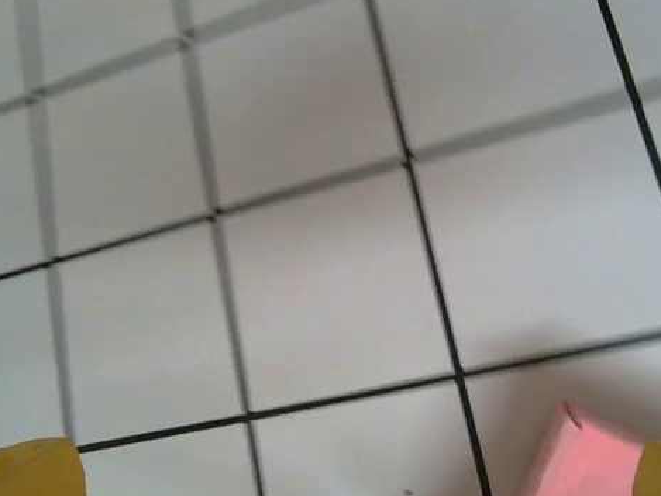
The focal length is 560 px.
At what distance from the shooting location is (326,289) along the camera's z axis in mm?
260

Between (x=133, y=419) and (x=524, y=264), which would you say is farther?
(x=133, y=419)

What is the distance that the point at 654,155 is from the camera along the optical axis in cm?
22.9

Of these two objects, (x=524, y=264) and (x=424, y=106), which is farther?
(x=424, y=106)

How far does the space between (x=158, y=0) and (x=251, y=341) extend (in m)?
0.198

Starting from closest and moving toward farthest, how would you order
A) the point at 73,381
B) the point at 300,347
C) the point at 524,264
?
the point at 524,264
the point at 300,347
the point at 73,381

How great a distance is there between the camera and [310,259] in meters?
0.265

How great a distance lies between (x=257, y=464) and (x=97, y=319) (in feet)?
0.373

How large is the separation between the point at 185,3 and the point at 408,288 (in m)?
0.200

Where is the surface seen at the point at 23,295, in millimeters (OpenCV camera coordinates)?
(-168, 26, 309)

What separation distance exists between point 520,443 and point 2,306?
0.279 metres

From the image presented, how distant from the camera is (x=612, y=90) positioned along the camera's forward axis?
0.238 meters

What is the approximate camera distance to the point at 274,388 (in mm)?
259

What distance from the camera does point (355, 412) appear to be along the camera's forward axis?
0.247m

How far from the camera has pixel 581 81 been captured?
0.243 metres

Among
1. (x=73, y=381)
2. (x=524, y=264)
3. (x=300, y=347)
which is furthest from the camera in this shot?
(x=73, y=381)

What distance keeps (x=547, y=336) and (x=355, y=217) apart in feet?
0.327

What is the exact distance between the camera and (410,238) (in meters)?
0.253

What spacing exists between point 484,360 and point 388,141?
0.109m

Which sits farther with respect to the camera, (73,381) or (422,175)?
(73,381)

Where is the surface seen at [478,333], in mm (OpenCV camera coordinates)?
(64, 37, 237)

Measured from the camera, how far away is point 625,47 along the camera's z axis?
0.787ft

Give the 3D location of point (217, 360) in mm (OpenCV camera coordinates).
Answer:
(-54, 54, 270)
